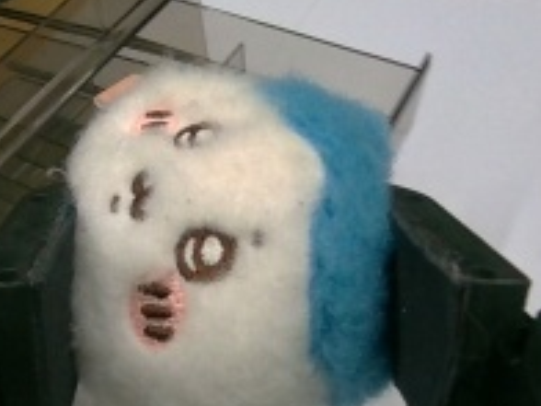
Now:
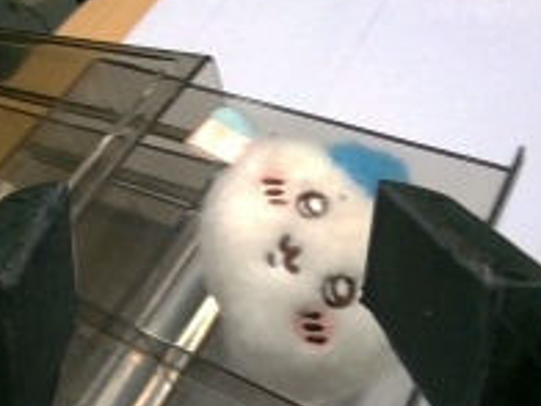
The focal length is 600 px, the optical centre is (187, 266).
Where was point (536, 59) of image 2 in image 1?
[454, 30]
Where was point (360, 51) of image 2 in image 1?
[309, 14]
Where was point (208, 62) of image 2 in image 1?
out of view
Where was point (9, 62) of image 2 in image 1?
out of view
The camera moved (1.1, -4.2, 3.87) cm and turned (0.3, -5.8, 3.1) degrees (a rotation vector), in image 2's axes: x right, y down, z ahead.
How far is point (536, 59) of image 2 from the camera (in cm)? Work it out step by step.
Match in image 1: (454, 30)
Lens distortion: small
Corrected for the turn = (454, 30) rotated by (-0.3, 5.8, -3.1) degrees = (516, 5)
Disparity in y = 5 - 59 = -54 px
Pixels from centre = 5 - 266 = -261 px
Depth = (focal length * move down - pixels from centre * move ahead) / disparity = (600 * (-4.2) - (-261) * 3.87) / (-54) = (-2520 - (-1010.07)) / (-54) = -1509.93 / (-54) = 28.0 cm
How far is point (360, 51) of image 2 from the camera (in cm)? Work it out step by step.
Match in image 1: (309, 14)
Lens distortion: small
Corrected for the turn = (309, 14) rotated by (-0.3, 5.8, -3.1) degrees = (359, 3)
Disparity in y = 3 - 51 = -48 px
Pixels from centre = 3 - 266 = -263 px
Depth = (focal length * move down - pixels from centre * move ahead) / disparity = (600 * (-4.2) - (-263) * 3.87) / (-48) = (-2520 - (-1017.81)) / (-48) = -1502.19 / (-48) = 31.3 cm
